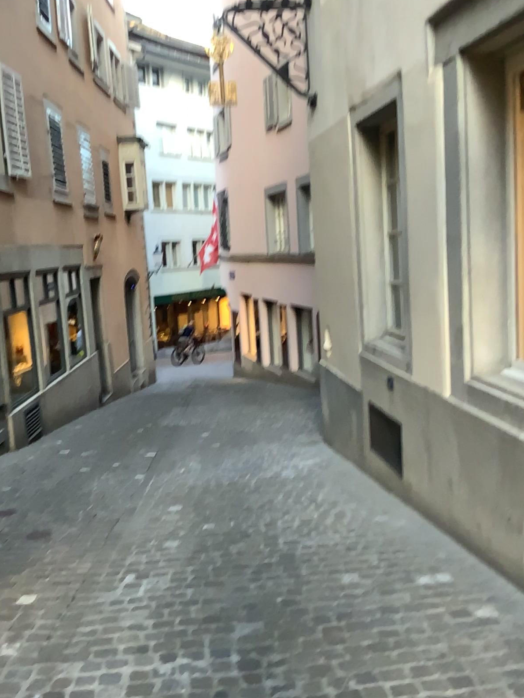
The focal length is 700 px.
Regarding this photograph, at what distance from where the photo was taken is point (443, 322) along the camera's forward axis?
12.9ft

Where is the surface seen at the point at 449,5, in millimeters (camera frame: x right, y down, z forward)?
(932, -1705, 3459)

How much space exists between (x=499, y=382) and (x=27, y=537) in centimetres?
319

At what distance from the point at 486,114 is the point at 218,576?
280cm

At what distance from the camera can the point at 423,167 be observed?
13.2ft

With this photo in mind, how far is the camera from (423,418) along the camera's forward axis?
445 cm

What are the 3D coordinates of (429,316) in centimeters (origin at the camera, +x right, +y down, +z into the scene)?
(98, -19, 411)

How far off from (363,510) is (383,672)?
83.2 inches

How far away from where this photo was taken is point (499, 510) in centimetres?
347

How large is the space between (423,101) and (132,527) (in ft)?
10.8

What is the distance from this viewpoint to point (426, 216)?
400 centimetres

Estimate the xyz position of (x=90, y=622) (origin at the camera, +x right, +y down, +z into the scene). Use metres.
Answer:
(-0.80, 1.27, 3.27)

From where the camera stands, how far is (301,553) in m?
4.02

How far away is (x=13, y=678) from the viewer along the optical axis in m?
2.77

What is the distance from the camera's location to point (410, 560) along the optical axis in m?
3.78

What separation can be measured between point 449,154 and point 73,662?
3.02m

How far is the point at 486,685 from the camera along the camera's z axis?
2506mm
